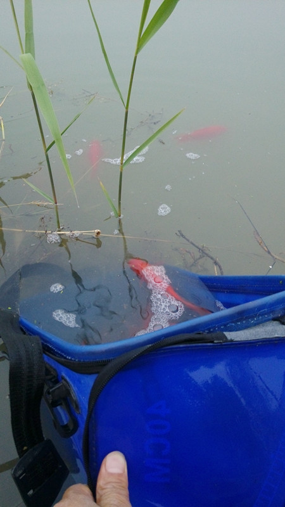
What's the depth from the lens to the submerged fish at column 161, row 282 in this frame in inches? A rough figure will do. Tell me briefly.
28 in.

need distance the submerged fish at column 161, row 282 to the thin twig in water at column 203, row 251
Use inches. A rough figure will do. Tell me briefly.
Close to 6 in.

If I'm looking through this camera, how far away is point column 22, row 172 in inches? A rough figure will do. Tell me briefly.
That's 38 in.

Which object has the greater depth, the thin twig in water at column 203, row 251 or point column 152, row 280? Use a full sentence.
The thin twig in water at column 203, row 251 is further away.

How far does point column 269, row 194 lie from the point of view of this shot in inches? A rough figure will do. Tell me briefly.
About 37 in.

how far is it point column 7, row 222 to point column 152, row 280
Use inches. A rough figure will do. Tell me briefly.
13 in

